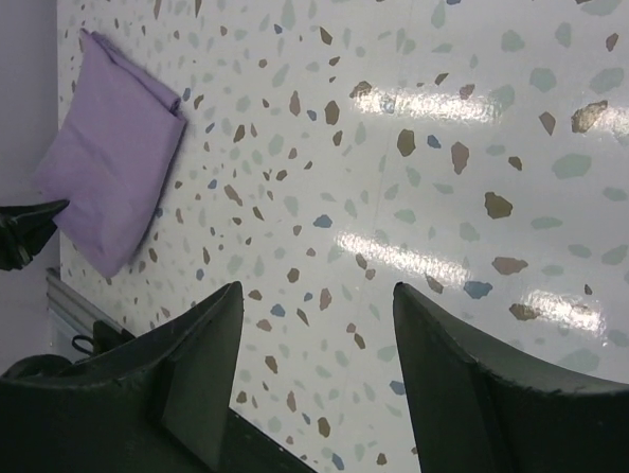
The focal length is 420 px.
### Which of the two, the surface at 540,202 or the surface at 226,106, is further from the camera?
surface at 226,106

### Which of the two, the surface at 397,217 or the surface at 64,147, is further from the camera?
surface at 64,147

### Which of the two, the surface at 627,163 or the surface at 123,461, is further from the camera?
surface at 627,163

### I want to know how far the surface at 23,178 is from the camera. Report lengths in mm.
669

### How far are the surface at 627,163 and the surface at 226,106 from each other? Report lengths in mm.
332

